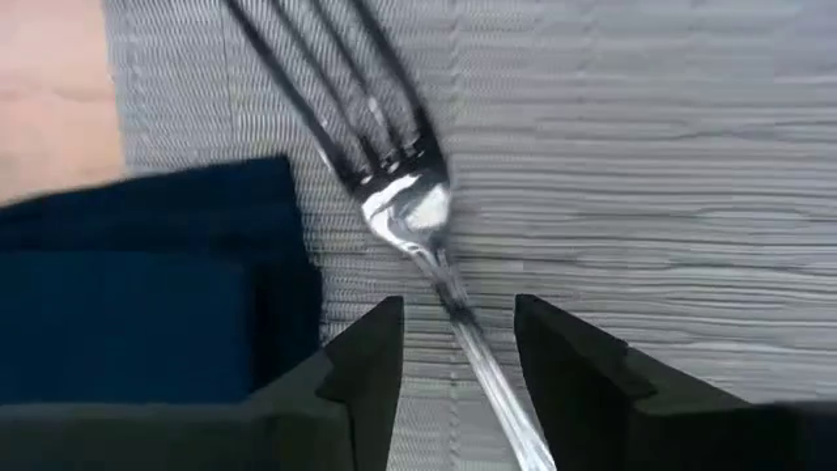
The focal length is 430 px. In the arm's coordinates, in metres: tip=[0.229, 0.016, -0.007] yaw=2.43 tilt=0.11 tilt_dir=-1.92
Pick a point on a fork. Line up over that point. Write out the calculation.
Fork: pixel (411, 211)
Where the gripper would land: (460, 305)
Gap right in the picture ≈ -0.013 m
Gap up in the picture ≈ 0.026 m
Picture right, in the arm's axes = (cos(yaw), sin(yaw)) = (cos(2.43), sin(2.43)) = (-0.757, 0.653)
Picture up, in the arm's axes = (-sin(yaw), cos(yaw)) = (-0.653, -0.757)
Move = gap right × picture right + gap up × picture up = -0.013 × (-0.757, 0.653) + 0.026 × (-0.653, -0.757) = (-0.007, -0.028) m
Target = tip + move = (0.229, 0.016) + (-0.007, -0.028) = (0.222, -0.012) m
Distance to move = √((-0.007)² + (-0.028)²) = 0.029 m
Lined up to begin with (within 0.02 m)? 0.029 ≥ 0.02, so no
